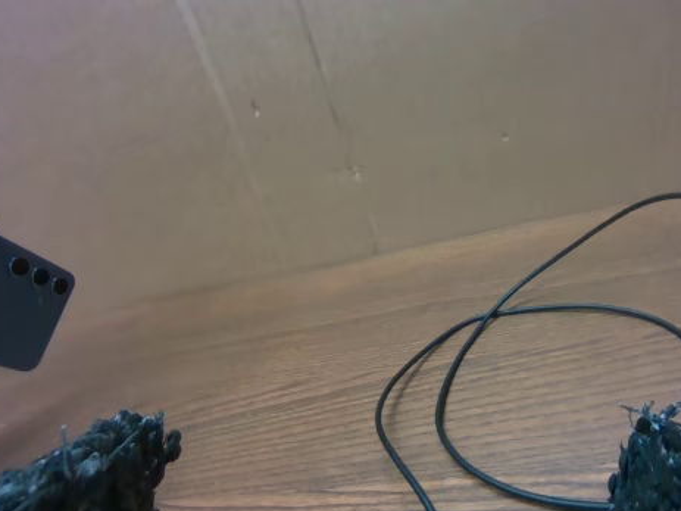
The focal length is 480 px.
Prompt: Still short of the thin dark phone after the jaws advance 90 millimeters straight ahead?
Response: yes

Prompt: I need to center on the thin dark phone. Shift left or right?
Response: Left.

